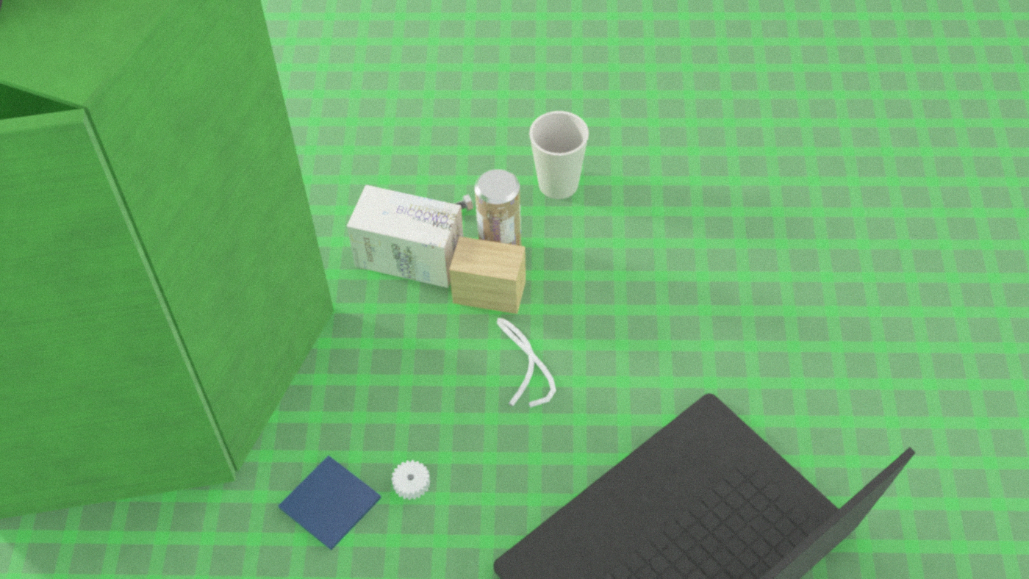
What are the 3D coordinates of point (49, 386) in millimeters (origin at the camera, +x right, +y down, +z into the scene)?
(-449, 94, 1287)

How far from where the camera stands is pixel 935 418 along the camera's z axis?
5.018ft

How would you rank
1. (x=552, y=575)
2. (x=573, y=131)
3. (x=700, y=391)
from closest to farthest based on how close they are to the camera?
(x=552, y=575) → (x=700, y=391) → (x=573, y=131)

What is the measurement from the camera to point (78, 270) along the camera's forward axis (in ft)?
3.778

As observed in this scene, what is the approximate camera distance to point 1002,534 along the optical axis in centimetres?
144.6

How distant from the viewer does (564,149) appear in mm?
1724

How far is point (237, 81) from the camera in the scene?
122.6 centimetres

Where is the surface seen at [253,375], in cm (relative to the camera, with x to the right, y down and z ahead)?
(-28.8, 9.5, 146.5)

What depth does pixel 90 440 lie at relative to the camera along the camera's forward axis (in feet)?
4.522

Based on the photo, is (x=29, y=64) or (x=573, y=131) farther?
(x=573, y=131)

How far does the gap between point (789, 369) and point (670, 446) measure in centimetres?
18.3

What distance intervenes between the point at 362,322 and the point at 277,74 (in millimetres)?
414

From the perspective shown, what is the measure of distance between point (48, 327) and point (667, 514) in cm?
67.3

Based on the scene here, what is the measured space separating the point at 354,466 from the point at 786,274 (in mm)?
580

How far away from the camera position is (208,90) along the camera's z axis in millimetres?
1180

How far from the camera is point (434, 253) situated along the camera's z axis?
1.596 metres

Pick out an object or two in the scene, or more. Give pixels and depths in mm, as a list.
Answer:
- box (405, 235): 1593 mm

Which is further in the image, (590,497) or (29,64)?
(590,497)
